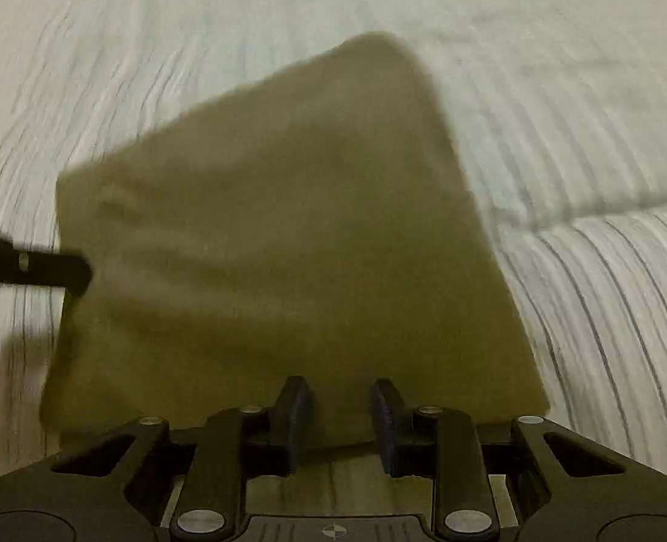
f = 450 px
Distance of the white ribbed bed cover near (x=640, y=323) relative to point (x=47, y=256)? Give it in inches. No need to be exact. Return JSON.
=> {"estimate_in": 11}
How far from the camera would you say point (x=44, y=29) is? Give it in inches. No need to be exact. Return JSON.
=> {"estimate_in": 19}
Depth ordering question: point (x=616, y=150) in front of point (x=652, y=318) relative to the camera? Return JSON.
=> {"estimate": false}
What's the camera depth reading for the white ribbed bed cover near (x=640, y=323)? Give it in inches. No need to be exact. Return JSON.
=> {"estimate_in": 7}
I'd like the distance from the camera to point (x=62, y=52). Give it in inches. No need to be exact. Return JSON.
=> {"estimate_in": 17}
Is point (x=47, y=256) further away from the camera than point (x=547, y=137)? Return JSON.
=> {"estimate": false}
